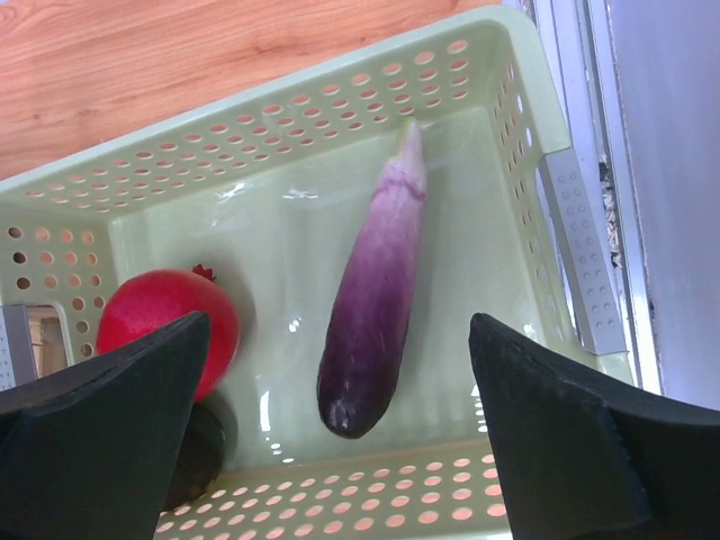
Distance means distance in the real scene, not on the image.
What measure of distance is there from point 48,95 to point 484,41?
0.323 meters

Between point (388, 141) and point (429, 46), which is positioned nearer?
point (429, 46)

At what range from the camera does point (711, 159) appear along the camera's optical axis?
19.8 cm

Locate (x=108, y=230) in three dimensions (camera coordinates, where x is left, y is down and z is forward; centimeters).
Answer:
(17.6, -2.6, 30.9)

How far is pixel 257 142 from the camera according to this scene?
0.240 meters

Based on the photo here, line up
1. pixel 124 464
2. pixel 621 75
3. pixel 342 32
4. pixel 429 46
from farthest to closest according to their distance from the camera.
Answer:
pixel 342 32, pixel 621 75, pixel 429 46, pixel 124 464

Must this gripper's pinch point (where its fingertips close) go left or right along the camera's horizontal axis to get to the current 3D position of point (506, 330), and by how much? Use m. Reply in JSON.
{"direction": "right", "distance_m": 0.050}

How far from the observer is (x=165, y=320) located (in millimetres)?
225

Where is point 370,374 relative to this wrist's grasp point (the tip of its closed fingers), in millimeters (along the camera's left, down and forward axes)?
(-13, 32, 63)

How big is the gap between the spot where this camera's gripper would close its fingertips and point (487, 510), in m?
0.111

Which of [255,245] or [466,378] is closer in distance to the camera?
[466,378]

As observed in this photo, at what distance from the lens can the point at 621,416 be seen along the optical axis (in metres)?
0.066

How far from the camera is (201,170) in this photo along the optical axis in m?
0.262

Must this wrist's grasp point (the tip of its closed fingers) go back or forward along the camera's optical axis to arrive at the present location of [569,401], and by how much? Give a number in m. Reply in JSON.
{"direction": "back", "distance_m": 0.068}

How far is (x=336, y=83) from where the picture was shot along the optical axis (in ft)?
0.656

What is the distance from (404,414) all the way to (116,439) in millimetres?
193

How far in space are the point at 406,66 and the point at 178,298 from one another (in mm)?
162

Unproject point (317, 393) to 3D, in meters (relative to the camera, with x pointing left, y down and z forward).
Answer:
(0.020, 0.066, 0.228)

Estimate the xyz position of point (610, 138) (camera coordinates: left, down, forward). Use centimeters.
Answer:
(-13.9, -7.0, 23.8)

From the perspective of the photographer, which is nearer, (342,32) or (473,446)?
(473,446)

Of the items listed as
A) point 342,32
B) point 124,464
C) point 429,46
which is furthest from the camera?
point 342,32

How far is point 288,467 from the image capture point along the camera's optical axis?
0.910 ft

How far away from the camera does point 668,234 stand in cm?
22.0

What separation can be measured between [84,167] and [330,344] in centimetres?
15.7

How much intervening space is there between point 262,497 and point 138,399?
0.175 m

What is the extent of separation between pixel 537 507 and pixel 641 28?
0.816 feet

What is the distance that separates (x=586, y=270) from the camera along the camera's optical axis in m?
0.165
